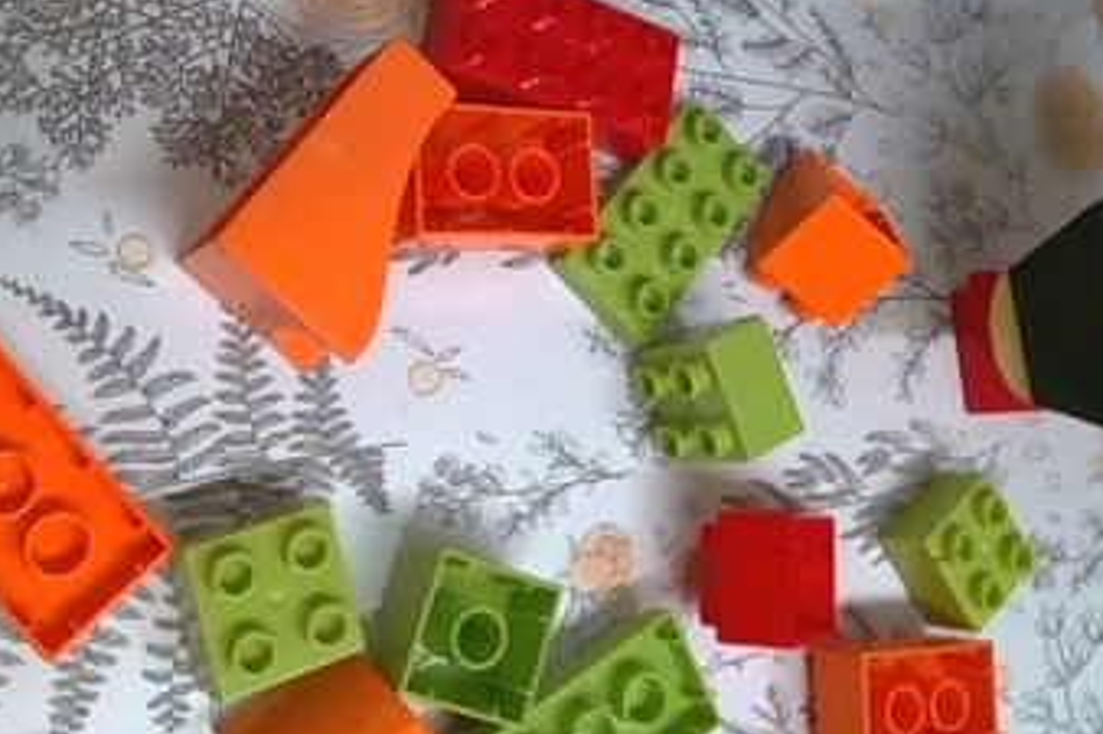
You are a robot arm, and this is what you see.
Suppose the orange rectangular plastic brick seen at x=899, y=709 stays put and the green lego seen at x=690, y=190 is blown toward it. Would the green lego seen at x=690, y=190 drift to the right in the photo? yes
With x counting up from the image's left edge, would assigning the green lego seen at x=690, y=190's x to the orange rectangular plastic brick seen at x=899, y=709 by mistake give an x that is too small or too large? too small
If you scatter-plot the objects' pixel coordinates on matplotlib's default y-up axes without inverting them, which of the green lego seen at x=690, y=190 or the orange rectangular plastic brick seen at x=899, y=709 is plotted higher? the orange rectangular plastic brick
